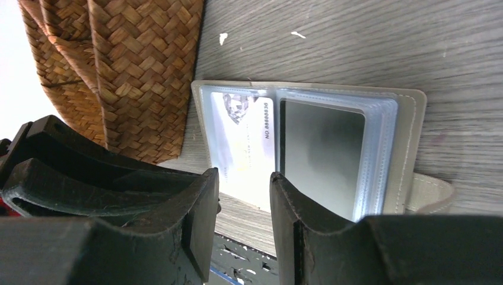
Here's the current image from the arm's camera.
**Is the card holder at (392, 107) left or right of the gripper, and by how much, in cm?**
Close to 7.0 cm right.

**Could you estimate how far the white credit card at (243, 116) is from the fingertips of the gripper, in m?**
It's 0.048 m.

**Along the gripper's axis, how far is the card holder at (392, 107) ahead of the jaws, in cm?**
Around 0.8 cm to go.

